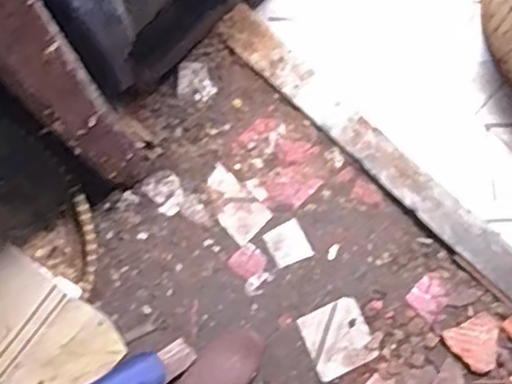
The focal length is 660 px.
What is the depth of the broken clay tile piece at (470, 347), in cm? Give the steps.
Endpoints: (480, 312), (480, 375)
True size ~ 13.0 cm
Size in the image = 375 - 312 = 63 px
Depth = focal length * true size / size in the image = 660 * 13.0 / 63 = 136.2 cm
